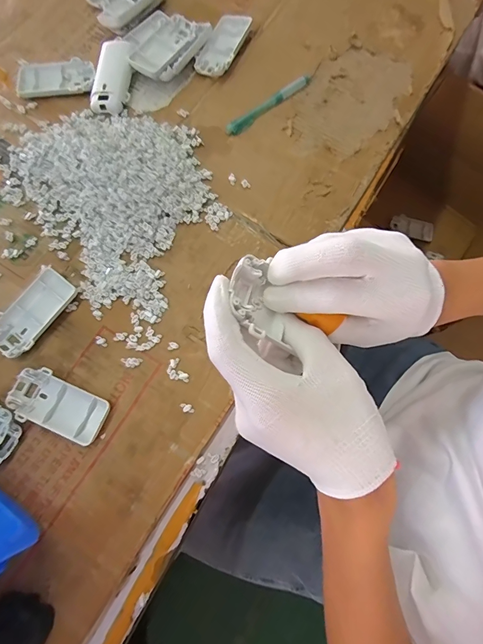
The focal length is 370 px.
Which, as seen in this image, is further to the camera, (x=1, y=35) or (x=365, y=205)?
(x=1, y=35)

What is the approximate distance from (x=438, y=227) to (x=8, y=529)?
2.973ft

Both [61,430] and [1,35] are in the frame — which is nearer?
[61,430]

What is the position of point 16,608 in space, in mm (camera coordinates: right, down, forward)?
(-191, 243, 315)

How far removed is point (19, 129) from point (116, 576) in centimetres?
50.0

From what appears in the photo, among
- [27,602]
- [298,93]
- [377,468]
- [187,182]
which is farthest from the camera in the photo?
[298,93]

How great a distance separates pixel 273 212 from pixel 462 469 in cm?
33.4

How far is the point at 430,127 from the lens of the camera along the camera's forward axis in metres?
0.702

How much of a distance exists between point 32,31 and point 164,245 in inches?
14.73

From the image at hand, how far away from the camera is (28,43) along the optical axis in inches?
19.36

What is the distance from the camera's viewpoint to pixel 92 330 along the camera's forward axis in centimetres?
39.0

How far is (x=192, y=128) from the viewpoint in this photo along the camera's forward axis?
443 mm

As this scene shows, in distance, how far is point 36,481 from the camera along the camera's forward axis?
13.82 inches

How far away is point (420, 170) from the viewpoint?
0.786 m

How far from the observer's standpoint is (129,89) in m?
0.459

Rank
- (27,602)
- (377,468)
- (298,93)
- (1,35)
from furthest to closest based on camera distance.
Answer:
(1,35) → (298,93) → (27,602) → (377,468)

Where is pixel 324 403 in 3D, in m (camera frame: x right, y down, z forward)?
(0.046, 0.045, 0.206)

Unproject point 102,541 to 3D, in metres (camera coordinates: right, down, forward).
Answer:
(-0.127, 0.200, 0.338)

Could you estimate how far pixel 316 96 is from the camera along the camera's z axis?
1.519ft

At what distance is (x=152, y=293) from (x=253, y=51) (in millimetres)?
351

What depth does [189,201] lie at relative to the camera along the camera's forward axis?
0.416 metres

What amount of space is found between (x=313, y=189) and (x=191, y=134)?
0.527 feet

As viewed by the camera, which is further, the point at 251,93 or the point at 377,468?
the point at 251,93
